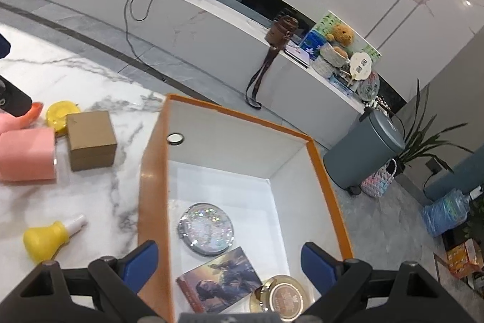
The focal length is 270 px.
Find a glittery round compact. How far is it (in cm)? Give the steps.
Position in the image: (206, 229)
Edge pixels: (186, 210), (227, 250)
Span in the image = sqrt((227 - 186)^2 + (250 - 210)^2) = 57 px
Physical span: about 7.1 cm
Depth = focal length * physical span / span in the image = 270 * 7.1 / 57 = 33.6 cm
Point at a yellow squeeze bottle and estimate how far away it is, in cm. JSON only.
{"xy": [50, 238], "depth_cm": 21.1}
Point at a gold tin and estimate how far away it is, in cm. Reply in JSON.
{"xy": [283, 299], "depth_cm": 30.2}
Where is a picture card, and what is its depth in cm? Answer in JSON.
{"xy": [221, 278], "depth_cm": 28.8}
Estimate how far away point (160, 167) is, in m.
0.226
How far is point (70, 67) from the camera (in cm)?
36.7
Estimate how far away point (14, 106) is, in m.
0.134
